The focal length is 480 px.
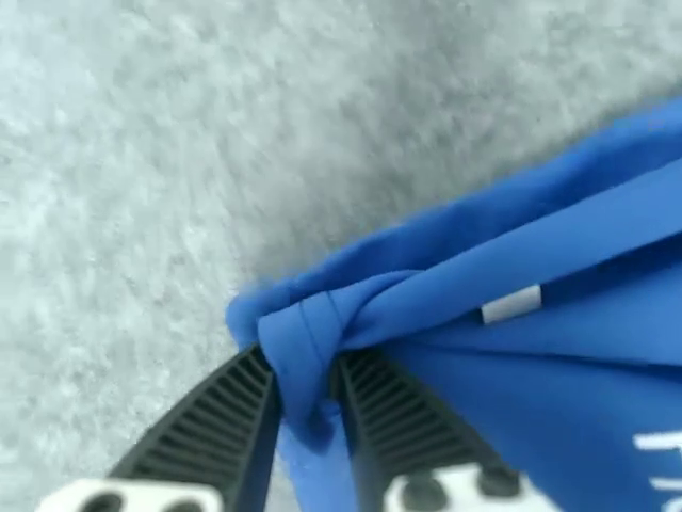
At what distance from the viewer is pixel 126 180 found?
154 millimetres

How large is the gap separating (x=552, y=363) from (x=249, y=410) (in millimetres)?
74

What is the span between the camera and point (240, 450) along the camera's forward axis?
8.6 cm

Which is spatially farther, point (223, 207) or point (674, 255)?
point (223, 207)

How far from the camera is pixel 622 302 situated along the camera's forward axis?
0.113 metres

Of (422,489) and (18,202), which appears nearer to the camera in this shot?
(422,489)

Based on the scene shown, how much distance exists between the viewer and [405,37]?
0.131 metres

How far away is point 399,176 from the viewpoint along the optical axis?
5.23 inches

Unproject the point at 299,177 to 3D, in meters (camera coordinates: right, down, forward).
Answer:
(-0.012, -0.023, 0.140)

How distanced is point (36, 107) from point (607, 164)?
0.569 ft

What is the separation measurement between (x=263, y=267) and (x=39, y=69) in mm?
104

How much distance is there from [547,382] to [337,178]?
7.6cm

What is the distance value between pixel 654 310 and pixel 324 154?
92mm

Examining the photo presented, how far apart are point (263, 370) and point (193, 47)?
0.332 ft

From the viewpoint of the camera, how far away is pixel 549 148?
12.3 cm

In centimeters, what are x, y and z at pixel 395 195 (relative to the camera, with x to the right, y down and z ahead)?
(1.5, -1.7, 13.3)

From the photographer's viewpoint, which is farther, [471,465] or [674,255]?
[674,255]

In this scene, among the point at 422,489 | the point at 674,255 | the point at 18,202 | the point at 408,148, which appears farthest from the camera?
the point at 18,202

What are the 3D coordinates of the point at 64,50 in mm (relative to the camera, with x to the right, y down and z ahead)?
(-91, -68, 159)

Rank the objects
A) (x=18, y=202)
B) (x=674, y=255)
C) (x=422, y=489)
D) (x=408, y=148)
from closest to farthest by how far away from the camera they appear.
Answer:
1. (x=422, y=489)
2. (x=674, y=255)
3. (x=408, y=148)
4. (x=18, y=202)

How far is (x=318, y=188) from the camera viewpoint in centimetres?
13.8

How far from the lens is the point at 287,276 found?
14.1cm

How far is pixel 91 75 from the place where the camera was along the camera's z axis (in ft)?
0.513
